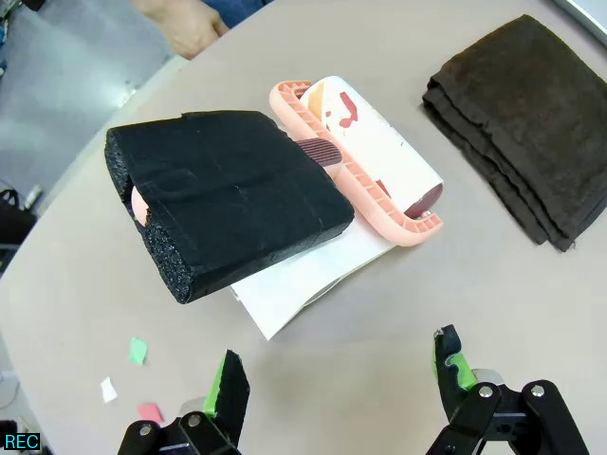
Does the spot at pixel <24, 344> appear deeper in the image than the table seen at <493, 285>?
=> yes
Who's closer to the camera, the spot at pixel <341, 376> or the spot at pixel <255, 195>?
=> I'd say the spot at pixel <255, 195>.
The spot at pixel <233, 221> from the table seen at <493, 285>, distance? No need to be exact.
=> Just about 19 cm.
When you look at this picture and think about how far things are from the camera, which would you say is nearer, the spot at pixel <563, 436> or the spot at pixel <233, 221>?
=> The spot at pixel <563, 436> is nearer the lens.
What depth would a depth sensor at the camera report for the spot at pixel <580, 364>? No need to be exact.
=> The camera is 19 cm from the spot at pixel <580, 364>.
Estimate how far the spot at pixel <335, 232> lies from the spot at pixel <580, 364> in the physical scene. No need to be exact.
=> The distance is about 23 cm.
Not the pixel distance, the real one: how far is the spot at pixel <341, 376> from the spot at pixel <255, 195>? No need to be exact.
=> Close to 15 cm.
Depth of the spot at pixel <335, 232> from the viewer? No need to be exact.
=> Maybe 16 cm.
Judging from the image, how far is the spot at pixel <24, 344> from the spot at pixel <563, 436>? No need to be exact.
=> That's roughly 45 cm.
